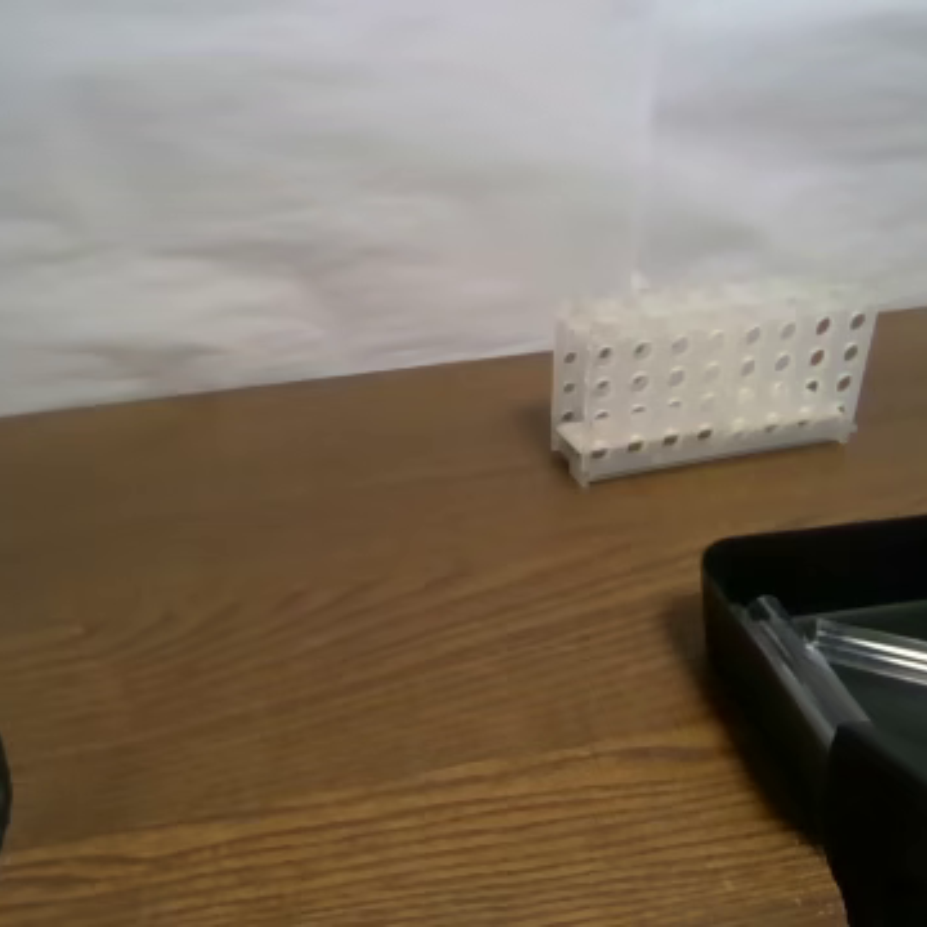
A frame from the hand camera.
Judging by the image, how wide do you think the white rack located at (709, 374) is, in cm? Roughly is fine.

10 cm.

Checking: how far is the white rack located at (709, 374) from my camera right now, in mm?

472 mm.

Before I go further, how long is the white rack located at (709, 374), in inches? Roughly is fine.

7 in.

